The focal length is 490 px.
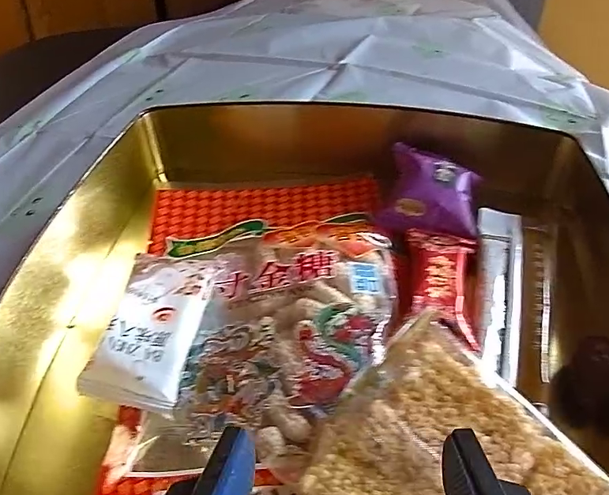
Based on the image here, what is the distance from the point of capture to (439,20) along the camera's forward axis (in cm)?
51.5

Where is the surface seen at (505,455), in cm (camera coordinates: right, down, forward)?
(6.5, 6.7, 13.8)

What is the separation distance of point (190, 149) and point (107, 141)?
0.374ft

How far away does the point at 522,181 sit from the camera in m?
0.28

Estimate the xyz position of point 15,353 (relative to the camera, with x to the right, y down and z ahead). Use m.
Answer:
(-0.136, 0.044, 0.194)

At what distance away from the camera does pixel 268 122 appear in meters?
0.30

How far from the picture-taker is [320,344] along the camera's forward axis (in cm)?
19.6

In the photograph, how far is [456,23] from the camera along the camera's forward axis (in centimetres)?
51.3

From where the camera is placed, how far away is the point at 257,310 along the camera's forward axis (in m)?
0.22

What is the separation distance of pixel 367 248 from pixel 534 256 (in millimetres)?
86

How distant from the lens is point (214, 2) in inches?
49.64

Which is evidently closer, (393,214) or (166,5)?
(393,214)

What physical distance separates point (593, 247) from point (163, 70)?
43.3cm

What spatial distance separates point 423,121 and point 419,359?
0.557 ft

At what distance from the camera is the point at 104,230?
0.885ft

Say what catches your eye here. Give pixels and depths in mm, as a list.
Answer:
- tin (35,312): 210 mm

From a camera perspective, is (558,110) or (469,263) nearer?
(469,263)
